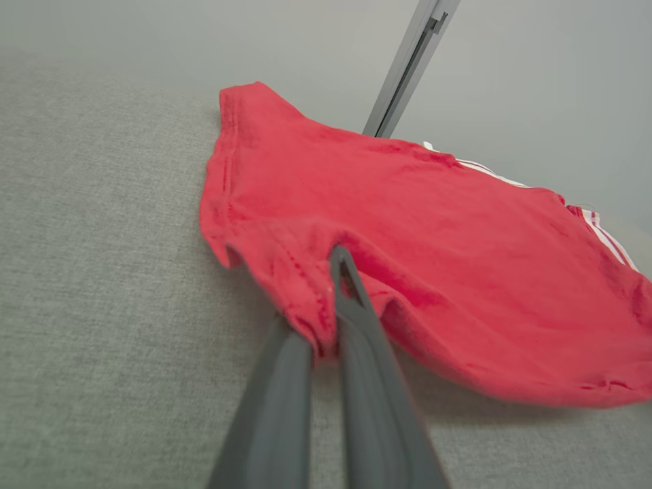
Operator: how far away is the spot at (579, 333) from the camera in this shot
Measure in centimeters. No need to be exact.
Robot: about 22 centimetres
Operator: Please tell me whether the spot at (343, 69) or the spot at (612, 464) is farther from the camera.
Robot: the spot at (343, 69)
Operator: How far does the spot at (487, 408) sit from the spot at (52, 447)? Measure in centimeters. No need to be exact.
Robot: about 18 centimetres
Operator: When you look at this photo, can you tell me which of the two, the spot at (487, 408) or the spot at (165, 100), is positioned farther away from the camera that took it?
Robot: the spot at (165, 100)
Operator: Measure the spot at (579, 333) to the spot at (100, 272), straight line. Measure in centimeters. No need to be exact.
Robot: about 29 centimetres
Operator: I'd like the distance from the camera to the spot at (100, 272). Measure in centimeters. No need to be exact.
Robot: about 15 centimetres
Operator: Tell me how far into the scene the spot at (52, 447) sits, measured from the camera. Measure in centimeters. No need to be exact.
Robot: about 11 centimetres
